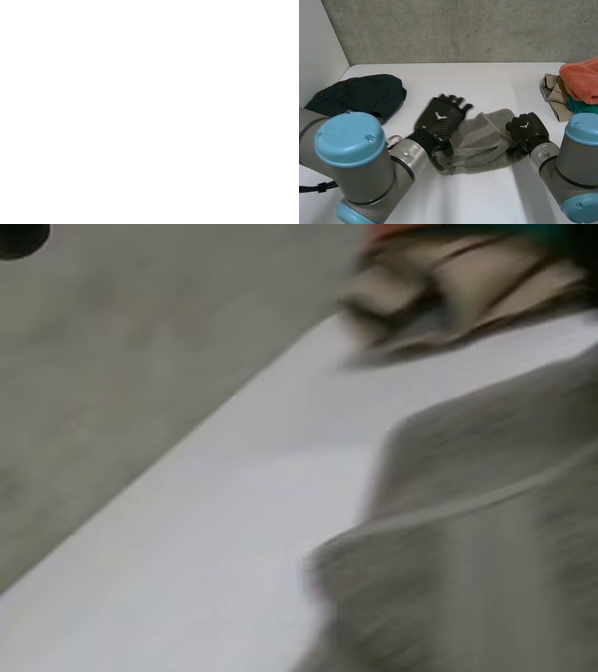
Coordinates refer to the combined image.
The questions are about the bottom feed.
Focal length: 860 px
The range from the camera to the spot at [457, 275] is 56.5 cm.
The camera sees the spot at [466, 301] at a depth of 56.3 cm.
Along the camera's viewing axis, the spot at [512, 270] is 56.6 cm out.
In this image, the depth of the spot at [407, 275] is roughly 60.7 cm.
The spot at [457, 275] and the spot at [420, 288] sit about 4.1 cm from each other.
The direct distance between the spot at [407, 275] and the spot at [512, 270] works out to 7.5 cm.
